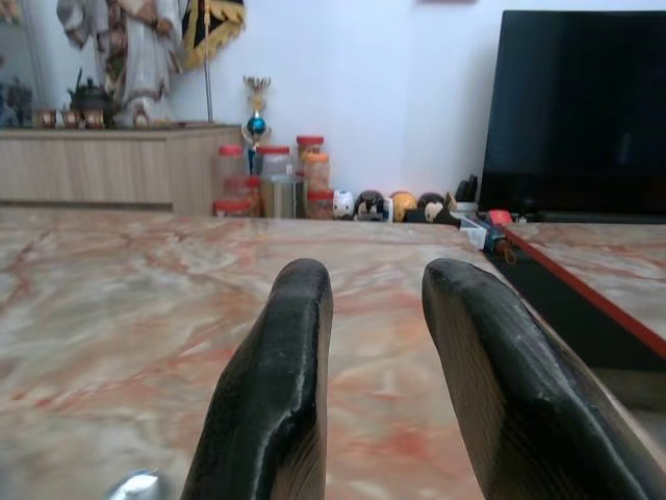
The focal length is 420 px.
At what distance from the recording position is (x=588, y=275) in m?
0.576

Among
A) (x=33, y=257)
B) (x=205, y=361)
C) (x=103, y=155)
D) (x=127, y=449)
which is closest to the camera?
(x=127, y=449)

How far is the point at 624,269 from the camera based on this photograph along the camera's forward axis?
600mm

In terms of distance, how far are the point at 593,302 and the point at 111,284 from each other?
0.602 meters

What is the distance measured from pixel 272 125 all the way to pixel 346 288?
3.593 feet

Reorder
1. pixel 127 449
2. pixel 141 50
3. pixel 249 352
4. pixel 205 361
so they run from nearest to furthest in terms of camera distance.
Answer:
pixel 249 352 < pixel 127 449 < pixel 205 361 < pixel 141 50

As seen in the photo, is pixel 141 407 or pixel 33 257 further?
pixel 33 257

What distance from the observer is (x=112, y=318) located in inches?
16.87

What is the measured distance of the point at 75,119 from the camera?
99.7 cm

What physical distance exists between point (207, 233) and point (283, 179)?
51.6 centimetres

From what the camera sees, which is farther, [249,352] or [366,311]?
[366,311]

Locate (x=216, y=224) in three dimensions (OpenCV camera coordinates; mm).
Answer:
(-218, -44, 806)

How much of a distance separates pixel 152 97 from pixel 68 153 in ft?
1.190

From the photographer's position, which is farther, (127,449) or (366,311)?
(366,311)

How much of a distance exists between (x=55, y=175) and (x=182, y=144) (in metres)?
0.303

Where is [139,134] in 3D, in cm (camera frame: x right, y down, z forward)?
(-42.8, -25.3, 93.9)

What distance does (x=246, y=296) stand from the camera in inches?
18.95

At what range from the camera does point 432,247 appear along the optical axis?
2.314 ft

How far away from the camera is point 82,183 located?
989 mm

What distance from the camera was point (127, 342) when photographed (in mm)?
384

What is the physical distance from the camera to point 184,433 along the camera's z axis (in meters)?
0.273

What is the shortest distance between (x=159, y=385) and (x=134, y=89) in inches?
44.24

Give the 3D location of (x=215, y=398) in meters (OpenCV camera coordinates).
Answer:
(-0.017, 0.022, 0.062)
